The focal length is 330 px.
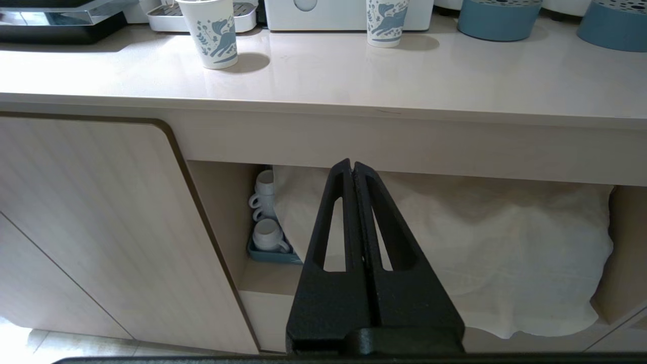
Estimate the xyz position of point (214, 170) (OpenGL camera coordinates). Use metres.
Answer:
(-0.203, 0.027, -0.592)

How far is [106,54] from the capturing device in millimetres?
527

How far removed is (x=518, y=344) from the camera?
0.791 metres

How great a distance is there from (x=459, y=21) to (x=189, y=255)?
0.666 m

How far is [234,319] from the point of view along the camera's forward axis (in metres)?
0.827

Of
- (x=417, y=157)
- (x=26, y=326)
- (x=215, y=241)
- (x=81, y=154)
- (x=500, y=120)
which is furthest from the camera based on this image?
(x=26, y=326)

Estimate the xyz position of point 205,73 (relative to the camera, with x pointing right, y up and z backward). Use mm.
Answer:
(-171, 158, -465)

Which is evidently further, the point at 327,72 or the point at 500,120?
the point at 327,72

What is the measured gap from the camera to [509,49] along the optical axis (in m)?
0.520

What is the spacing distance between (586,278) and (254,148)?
734 mm

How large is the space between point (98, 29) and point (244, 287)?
22.84 inches

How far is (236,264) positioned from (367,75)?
507mm

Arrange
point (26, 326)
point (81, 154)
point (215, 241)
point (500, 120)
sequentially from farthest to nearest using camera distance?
1. point (26, 326)
2. point (215, 241)
3. point (81, 154)
4. point (500, 120)

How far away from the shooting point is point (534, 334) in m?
0.710

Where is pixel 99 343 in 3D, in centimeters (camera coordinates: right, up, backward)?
(-74.0, -51.7, -105.9)

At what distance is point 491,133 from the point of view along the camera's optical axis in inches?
15.83

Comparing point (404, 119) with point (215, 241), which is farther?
point (215, 241)

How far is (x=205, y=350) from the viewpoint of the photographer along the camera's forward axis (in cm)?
98.5

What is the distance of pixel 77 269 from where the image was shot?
0.769 m

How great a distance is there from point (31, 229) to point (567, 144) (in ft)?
3.154

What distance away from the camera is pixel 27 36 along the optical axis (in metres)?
0.555

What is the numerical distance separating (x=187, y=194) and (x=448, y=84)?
420mm

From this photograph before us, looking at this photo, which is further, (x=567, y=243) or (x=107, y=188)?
(x=567, y=243)
